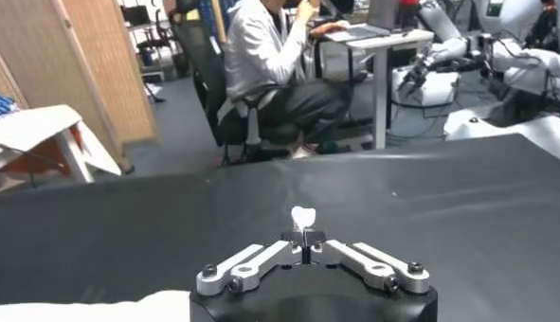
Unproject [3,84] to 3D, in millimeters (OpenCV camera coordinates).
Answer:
(-1726, -475, 1974)

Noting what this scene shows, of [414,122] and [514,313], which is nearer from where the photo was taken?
[514,313]

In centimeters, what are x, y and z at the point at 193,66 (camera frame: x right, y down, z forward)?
(-42.2, -46.2, 154.0)

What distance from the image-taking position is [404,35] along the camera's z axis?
4.190ft

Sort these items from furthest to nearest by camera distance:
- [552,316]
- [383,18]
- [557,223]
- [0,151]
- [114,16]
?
1. [114,16]
2. [383,18]
3. [0,151]
4. [557,223]
5. [552,316]

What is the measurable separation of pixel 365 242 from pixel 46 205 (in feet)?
1.724

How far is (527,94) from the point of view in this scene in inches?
62.31

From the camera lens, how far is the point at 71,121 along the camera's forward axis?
3.576ft

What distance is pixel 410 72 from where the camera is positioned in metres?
1.768

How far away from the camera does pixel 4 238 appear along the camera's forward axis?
0.471 metres

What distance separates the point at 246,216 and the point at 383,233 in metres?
0.178

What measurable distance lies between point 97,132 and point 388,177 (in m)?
2.223

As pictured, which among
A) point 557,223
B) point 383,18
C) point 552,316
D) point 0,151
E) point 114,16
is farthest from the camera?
point 114,16

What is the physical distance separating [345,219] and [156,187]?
1.049 ft

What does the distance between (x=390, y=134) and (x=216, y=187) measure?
1.946 meters

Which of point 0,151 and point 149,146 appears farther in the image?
point 149,146

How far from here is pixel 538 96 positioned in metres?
1.506

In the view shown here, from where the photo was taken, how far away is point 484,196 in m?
0.382

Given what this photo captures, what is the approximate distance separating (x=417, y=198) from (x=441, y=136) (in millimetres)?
1949

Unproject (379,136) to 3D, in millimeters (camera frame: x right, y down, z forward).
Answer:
(526, -127, 1635)

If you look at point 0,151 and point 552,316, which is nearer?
point 552,316

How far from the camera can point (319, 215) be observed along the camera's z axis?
0.404 m

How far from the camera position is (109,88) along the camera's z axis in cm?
221.8
